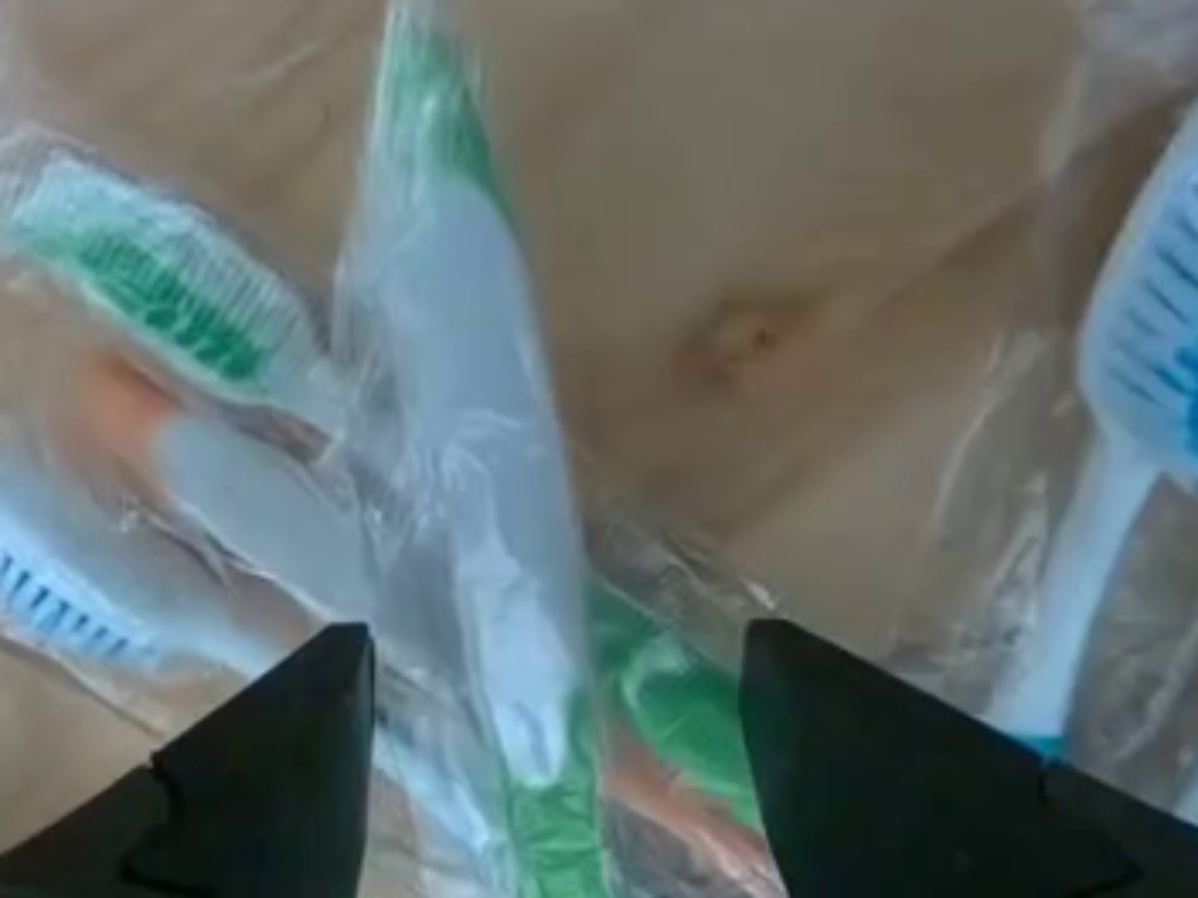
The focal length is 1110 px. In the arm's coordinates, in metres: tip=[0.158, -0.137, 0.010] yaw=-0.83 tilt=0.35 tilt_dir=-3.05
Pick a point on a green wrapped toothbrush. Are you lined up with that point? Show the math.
Green wrapped toothbrush: pixel (491, 593)
Going straight down, the gripper lands at: (561, 603)
Gap right in the picture ~ -0.008 m
Gap up in the picture ~ 0.000 m
Picture right, in the arm's axes = (cos(yaw), sin(yaw)) = (cos(-0.83), sin(-0.83)) = (0.675, -0.738)
Picture up, in the arm's axes = (-sin(yaw), cos(yaw)) = (0.738, 0.675)
Move = gap right * picture right + gap up * picture up = -0.008 * (0.675, -0.738) + 0.000 * (0.738, 0.675) = (-0.005, 0.006) m
Goal = tip + move = (0.158, -0.137) + (-0.005, 0.006) = (0.153, -0.131) m
Distance to move = sqrt((-0.005)**2 + 0.006**2) = 0.008 m
Lined up (within 0.02 m)? 0.008 < 0.02, so yes
